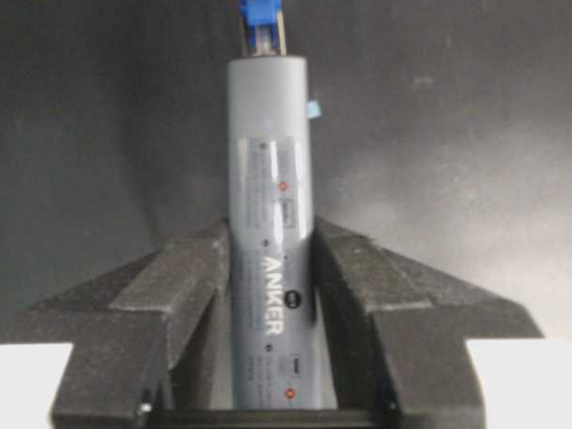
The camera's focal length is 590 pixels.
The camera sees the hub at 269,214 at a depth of 0.147 m.
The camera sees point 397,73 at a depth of 0.251 m.
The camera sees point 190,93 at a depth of 0.259 m.
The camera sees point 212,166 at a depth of 0.261 m.
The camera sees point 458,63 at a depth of 0.248 m.
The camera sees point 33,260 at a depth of 0.272 m.
